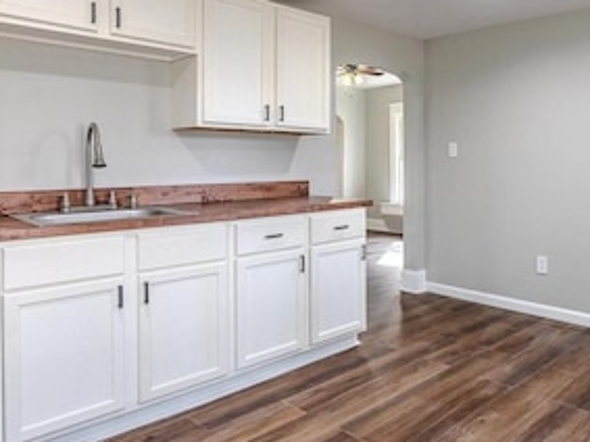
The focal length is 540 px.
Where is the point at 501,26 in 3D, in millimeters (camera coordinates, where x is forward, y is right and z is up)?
(4029, 1705, 1603)

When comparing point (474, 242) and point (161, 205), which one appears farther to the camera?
point (474, 242)

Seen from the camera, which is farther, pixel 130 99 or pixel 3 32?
pixel 130 99

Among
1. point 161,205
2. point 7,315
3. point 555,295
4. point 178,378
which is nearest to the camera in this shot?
point 7,315

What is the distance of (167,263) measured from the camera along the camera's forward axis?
106 inches

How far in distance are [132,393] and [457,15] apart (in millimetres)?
3248

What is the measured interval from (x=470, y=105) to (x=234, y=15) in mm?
2248

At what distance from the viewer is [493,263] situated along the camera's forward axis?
14.2 feet

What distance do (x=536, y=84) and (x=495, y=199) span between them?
995mm

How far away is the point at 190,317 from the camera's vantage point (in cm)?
280

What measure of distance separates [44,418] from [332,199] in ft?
6.74

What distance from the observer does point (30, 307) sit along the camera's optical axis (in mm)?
2372

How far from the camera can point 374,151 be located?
8.94 meters

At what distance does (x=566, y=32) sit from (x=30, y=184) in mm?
3575

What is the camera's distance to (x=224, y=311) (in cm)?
290

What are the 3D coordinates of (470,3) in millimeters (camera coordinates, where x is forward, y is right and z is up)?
(3487, 1247, 1544)

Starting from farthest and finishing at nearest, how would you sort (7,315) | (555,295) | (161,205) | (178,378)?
(555,295) → (161,205) → (178,378) → (7,315)

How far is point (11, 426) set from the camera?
7.82ft

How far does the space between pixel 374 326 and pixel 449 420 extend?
1476 mm

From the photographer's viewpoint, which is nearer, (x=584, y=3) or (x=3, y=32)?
(x=3, y=32)

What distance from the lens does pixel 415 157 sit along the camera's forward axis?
4.80 metres

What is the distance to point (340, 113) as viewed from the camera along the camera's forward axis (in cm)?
859

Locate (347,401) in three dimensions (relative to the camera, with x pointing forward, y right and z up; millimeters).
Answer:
(2843, 298, -901)
